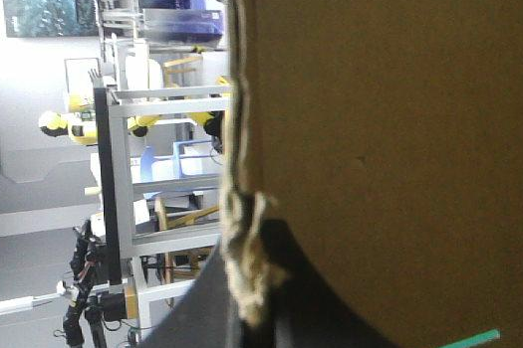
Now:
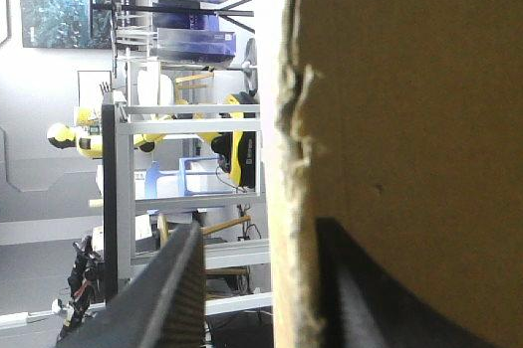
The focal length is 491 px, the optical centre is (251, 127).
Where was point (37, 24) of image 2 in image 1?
[19, 13]
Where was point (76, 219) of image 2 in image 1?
[73, 207]
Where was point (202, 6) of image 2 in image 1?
out of view
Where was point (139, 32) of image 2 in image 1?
[125, 14]
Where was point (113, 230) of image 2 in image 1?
[112, 211]
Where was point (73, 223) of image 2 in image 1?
[70, 211]
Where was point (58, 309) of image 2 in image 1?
[63, 290]
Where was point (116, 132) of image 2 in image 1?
[109, 115]
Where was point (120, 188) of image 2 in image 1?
[116, 171]
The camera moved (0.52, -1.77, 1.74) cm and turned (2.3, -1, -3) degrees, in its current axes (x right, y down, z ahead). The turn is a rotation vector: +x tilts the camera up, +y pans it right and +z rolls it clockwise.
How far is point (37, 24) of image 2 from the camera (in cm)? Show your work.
Match in image 1: (19, 13)
Lens distortion: small
Corrected for the turn = (19, 13) rotated by (-2.3, 1, 3) degrees = (37, 23)
Shift in y = 23 − 24 = -1 px, too small to triangulate
Depth by eye ≈ 550.4 cm
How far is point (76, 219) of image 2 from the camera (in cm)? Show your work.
Match in image 1: (73, 207)
Lens distortion: small
Corrected for the turn = (73, 207) rotated by (-2.3, 1, 3) degrees = (77, 218)
Shift in x = 77 − 76 = 1 px, too small to triangulate
Depth by eye ≈ 606.7 cm
